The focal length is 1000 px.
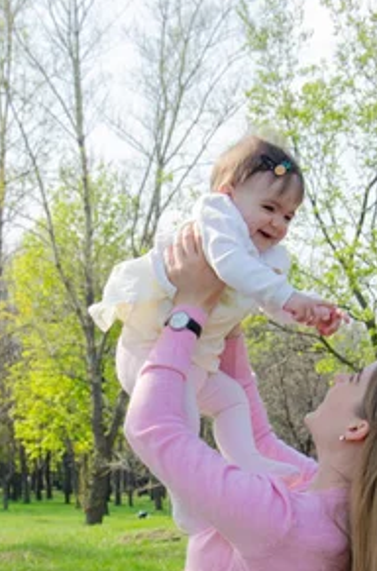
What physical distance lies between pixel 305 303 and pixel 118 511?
4786 cm

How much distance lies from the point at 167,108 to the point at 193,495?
27.4 metres

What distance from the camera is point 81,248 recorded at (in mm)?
29741

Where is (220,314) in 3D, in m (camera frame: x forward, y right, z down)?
(2.83, 0.09, 0.08)

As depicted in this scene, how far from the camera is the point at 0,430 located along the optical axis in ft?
122

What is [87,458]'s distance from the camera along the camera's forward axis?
37.7 metres

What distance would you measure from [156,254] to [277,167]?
569mm

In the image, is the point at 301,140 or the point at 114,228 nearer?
the point at 301,140

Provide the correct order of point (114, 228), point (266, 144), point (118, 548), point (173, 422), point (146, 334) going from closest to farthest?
point (173, 422) < point (146, 334) < point (266, 144) < point (118, 548) < point (114, 228)

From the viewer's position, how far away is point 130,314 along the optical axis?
269 centimetres

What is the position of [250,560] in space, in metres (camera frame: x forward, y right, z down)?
(1.90, 0.12, 0.54)

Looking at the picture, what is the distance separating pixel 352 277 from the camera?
62.4 feet

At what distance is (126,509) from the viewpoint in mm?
51818

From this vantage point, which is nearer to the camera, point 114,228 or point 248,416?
point 248,416

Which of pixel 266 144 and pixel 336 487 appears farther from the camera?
pixel 266 144

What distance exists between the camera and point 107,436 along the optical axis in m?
29.5

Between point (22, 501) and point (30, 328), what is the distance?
31638 mm

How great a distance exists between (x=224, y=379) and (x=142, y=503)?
59.2m

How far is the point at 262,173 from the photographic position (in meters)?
3.17

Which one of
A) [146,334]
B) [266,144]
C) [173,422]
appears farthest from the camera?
[266,144]

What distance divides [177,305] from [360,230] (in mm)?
17821

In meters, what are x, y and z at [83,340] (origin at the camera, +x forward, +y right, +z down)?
(30.15, -3.15, 1.66)

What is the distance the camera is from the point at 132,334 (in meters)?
2.70
